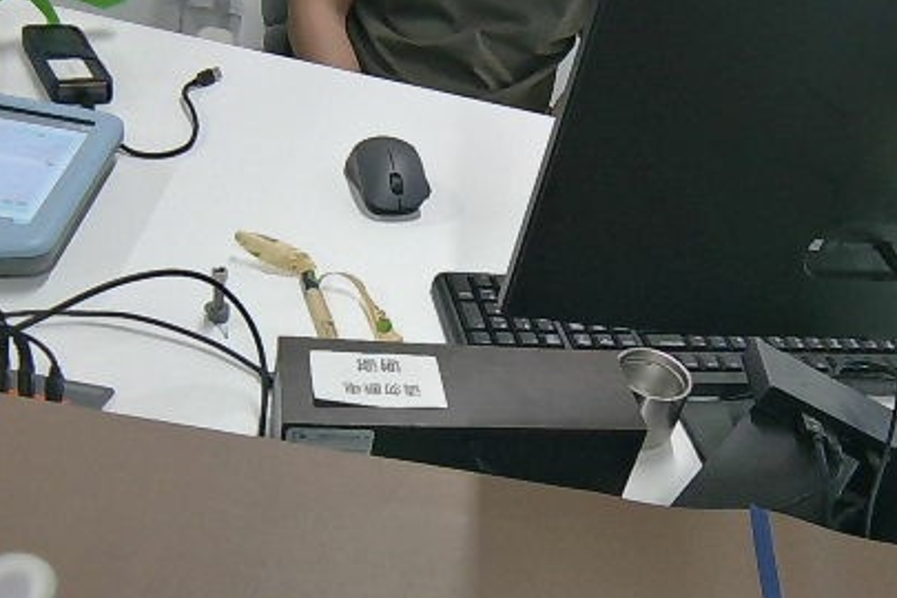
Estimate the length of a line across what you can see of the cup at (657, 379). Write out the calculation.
True size ≈ 6.3 cm
Edge pixels: (648, 348), (672, 431)
Size in the image = √((672 - 648)² + (431 - 348)²) = 86 px
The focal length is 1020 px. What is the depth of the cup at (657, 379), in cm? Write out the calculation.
Distance = focal length · true size / size in the image = 1020 · 6.3 / 86 = 74.7 cm
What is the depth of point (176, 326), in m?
0.711
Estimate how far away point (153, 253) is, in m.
0.781
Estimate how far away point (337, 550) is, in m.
0.469
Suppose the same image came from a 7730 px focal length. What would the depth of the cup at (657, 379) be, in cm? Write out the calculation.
Distance = focal length · true size / size in the image = 7730 · 6.3 / 86 = 566.3 cm
